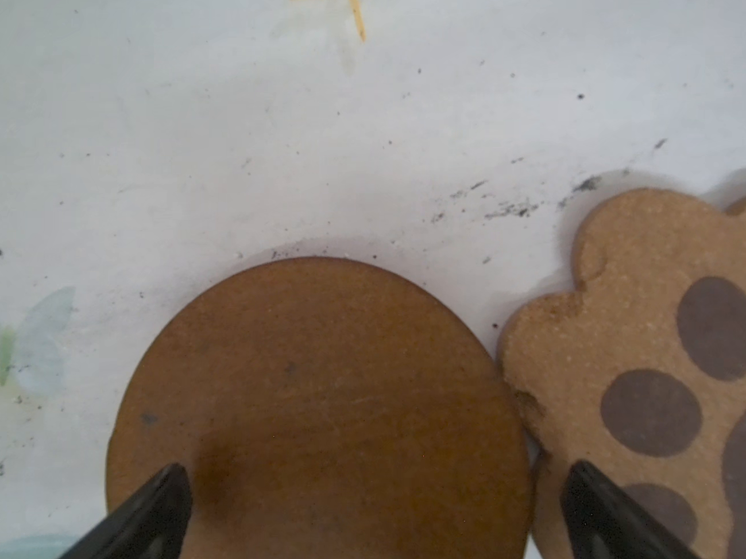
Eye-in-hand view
The lateral shift required before the jaws line up with the scuffed brown disc seen at column 318, row 388 is 1.5 cm left.
The lateral shift required before the jaws line up with the paw-print coaster seen at column 731, row 367 is 9.2 cm right.
To be aimed dead at the scuffed brown disc seen at column 318, row 388, I should move in my camera view up.
Measured along the approach axis, the fingertips are short of the paw-print coaster seen at column 731, row 367 by 1.5 cm.
The scuffed brown disc seen at column 318, row 388 lies ahead of the gripper tips, along the gripper axis, by 1.6 cm.
